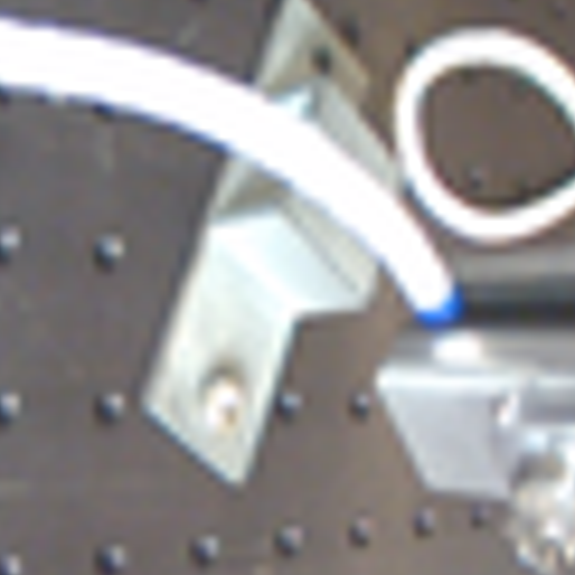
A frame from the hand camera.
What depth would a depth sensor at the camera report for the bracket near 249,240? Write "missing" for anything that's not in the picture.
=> 8.4 in
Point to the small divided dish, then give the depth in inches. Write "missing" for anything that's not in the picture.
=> missing
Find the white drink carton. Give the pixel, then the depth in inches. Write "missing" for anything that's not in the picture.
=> missing
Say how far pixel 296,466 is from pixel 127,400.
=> 1.9 in
